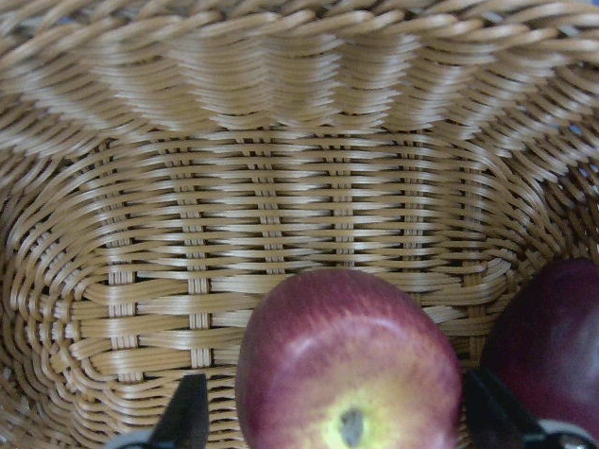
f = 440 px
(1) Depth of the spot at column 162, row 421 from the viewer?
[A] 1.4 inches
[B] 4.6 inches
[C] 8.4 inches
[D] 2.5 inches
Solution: [B] 4.6 inches
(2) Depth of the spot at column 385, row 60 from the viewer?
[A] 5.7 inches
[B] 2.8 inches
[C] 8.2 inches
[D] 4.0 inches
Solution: [A] 5.7 inches
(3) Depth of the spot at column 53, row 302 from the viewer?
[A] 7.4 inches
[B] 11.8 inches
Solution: [A] 7.4 inches
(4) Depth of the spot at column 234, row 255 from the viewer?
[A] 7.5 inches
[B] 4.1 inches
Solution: [A] 7.5 inches
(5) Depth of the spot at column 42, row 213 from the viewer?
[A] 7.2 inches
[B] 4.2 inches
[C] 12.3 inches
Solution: [A] 7.2 inches
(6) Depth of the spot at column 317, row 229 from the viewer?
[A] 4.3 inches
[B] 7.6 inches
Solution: [B] 7.6 inches
